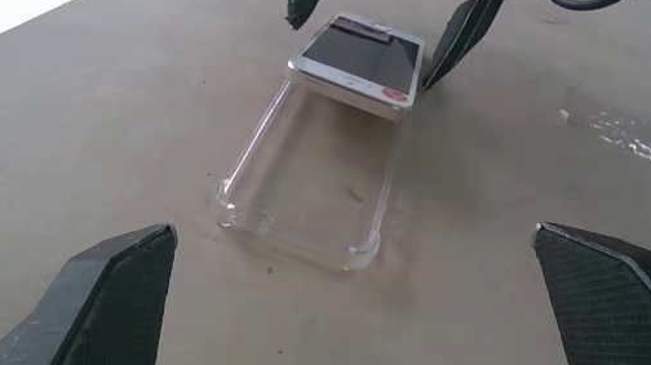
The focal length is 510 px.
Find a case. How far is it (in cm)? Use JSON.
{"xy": [309, 179], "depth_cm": 19.8}
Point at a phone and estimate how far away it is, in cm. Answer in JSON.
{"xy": [358, 58], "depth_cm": 22.9}
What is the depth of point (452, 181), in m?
0.217
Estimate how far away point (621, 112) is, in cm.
30.3
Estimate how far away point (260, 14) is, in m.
0.274
